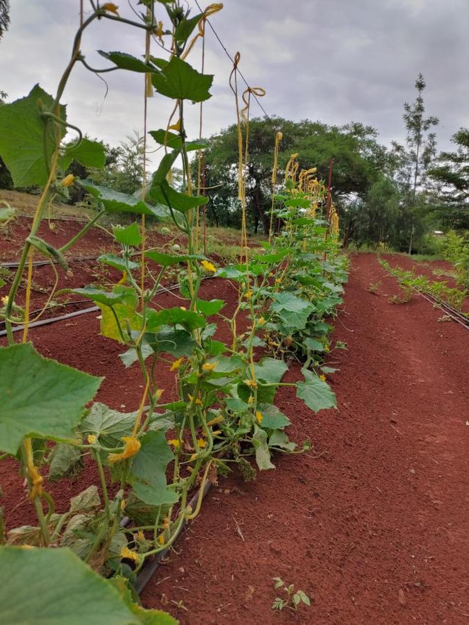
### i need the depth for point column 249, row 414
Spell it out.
One hundred thirty-six centimetres.

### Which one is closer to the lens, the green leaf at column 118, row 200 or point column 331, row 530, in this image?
The green leaf at column 118, row 200.

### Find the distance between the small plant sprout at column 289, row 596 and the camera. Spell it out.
One hundred four centimetres.

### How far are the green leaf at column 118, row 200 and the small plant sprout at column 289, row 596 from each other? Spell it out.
Eighty-nine centimetres.

